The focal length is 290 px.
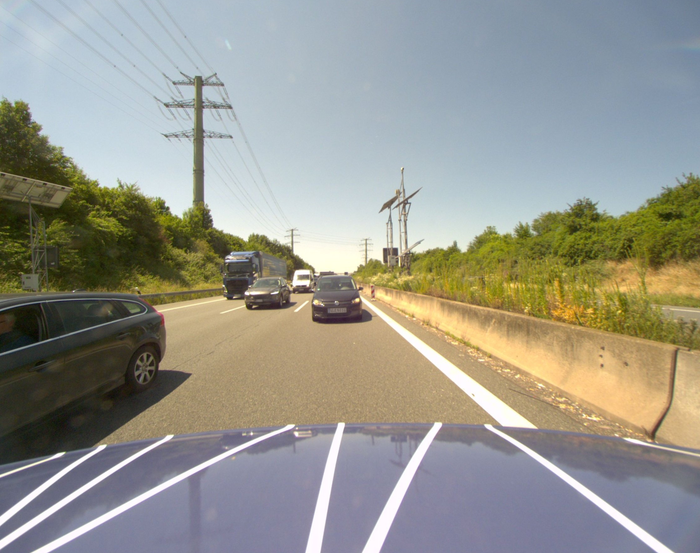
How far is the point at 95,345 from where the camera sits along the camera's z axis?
3.23 meters

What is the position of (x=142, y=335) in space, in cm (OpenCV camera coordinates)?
(-297, 84, 398)

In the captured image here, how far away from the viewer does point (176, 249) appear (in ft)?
121

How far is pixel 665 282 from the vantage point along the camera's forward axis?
22.9 metres

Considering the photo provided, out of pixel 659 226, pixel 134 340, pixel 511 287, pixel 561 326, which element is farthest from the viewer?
pixel 659 226

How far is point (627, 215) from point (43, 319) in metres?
50.0

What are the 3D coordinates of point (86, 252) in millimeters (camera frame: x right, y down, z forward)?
(-18437, -1628, 19415)

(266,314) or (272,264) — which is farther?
(272,264)

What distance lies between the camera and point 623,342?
12.2 ft

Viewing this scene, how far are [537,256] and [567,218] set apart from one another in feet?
20.0

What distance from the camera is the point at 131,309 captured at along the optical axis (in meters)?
4.16

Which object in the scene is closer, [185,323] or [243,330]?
[243,330]

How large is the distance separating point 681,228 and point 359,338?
31423mm

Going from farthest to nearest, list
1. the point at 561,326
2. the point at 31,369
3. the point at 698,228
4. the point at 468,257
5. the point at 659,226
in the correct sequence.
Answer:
the point at 468,257
the point at 659,226
the point at 698,228
the point at 561,326
the point at 31,369

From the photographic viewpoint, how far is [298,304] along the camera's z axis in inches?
696

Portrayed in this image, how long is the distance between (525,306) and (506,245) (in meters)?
52.7

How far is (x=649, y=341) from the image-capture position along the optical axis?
3.58 metres

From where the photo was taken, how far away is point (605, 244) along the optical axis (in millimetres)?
30623

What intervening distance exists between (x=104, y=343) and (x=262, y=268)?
22.2m

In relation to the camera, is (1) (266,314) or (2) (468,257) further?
(2) (468,257)

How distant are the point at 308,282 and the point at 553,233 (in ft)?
105

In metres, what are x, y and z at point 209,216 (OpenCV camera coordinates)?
(-27.70, -11.76, 55.53)

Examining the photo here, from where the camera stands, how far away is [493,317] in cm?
577
